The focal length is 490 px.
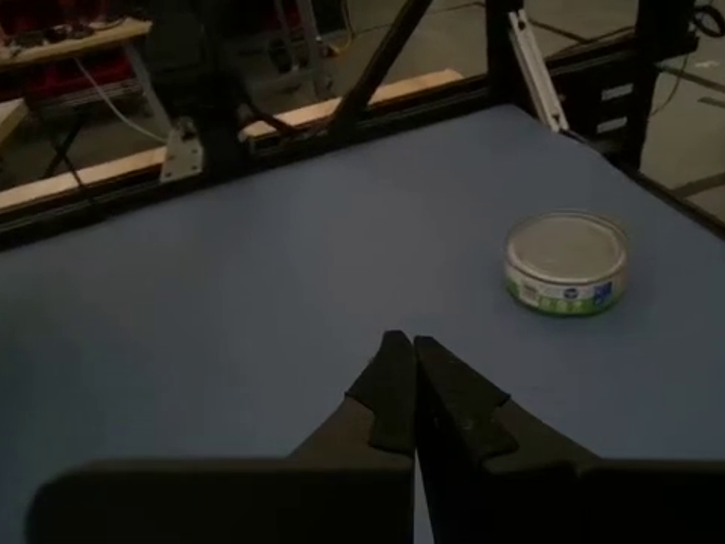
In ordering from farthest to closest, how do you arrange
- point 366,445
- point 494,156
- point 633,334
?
1. point 494,156
2. point 633,334
3. point 366,445

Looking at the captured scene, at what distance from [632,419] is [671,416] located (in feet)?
0.068

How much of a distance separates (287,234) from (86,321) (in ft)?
0.634

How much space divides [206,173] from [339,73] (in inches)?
121.22

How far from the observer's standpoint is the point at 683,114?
2.345 m

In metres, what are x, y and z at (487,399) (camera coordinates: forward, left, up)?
(0.074, -0.019, -0.020)

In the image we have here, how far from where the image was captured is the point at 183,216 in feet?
1.806

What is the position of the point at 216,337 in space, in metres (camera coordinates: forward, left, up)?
(0.384, 0.114, -0.051)

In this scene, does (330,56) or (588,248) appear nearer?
(588,248)

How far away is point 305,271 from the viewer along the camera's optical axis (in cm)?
42.9

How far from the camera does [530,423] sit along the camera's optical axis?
2.64 inches

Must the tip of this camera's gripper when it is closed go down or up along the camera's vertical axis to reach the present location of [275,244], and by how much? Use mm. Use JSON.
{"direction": "up", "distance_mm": 47}

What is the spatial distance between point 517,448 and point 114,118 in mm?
3972

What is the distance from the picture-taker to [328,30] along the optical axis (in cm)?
374.4

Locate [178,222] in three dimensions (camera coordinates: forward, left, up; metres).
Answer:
(0.542, 0.201, 0.054)

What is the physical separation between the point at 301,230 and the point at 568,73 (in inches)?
16.32

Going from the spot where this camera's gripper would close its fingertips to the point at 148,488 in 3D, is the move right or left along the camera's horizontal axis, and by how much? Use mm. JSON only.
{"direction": "left", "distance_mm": 29}

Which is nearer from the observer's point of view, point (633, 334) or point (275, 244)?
point (633, 334)

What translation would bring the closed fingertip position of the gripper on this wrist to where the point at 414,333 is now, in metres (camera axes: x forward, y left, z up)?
(0.239, -0.024, -0.024)

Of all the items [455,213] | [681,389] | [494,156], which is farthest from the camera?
[494,156]

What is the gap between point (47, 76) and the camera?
3.195m

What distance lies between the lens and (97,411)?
1.146 feet

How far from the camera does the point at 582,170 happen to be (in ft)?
1.537

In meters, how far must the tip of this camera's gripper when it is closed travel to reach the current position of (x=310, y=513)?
0.075

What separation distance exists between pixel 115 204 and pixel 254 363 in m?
0.347

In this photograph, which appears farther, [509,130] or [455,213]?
[509,130]

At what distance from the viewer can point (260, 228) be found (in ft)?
1.634
